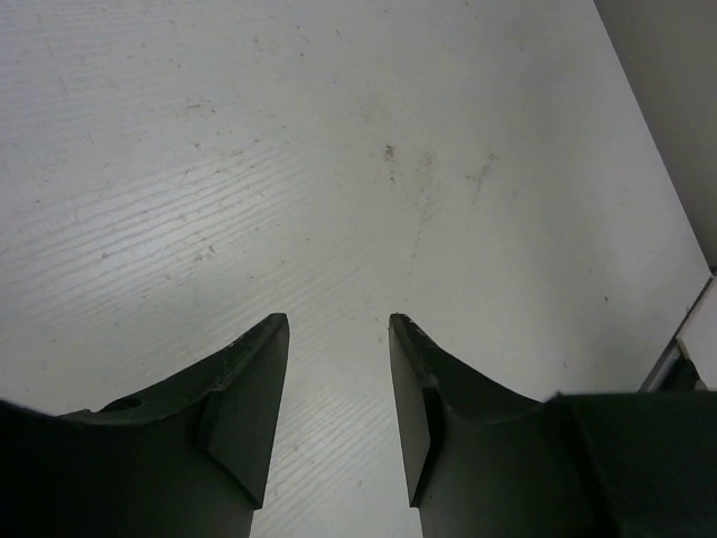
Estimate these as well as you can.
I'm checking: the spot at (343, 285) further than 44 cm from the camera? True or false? false
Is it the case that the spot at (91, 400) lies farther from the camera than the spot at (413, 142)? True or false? false
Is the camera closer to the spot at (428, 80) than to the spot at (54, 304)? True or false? false
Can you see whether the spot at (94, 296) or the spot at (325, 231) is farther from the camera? the spot at (325, 231)
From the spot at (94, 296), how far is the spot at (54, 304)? 1.4 cm
